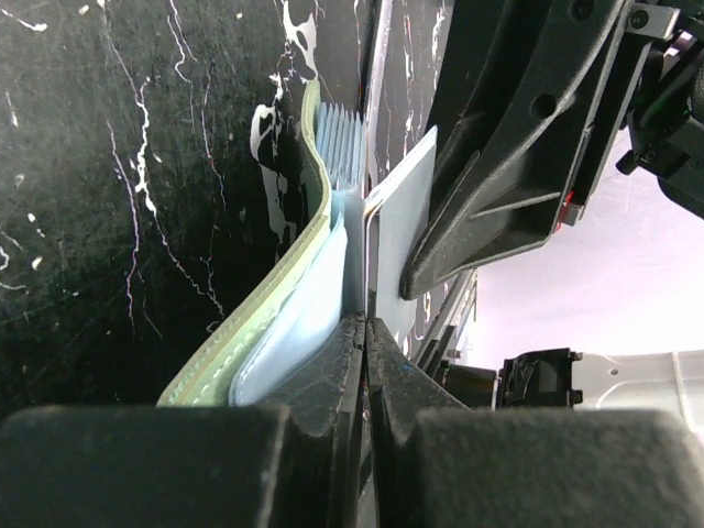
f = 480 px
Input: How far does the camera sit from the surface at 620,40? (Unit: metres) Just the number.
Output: 0.165
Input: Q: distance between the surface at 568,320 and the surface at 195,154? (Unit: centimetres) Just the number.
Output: 70.5
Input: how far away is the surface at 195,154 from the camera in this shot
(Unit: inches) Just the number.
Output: 5.5
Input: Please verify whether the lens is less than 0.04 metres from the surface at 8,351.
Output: No
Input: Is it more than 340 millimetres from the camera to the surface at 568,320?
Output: Yes
